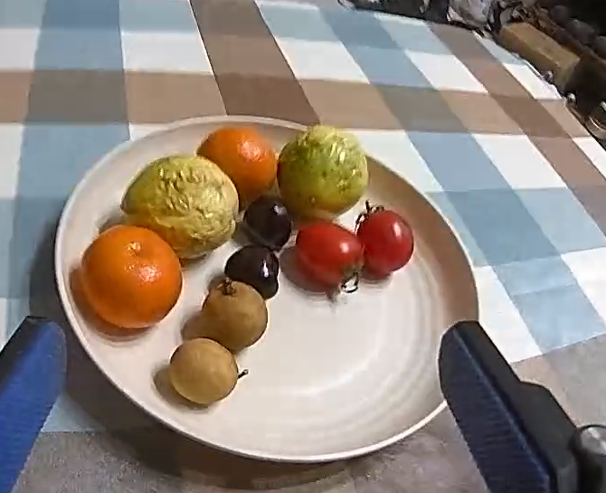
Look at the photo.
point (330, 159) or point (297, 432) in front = point (297, 432)
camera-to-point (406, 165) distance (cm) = 37.2
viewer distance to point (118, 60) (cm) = 37.2
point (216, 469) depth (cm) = 20.2
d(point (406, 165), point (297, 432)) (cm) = 21.5
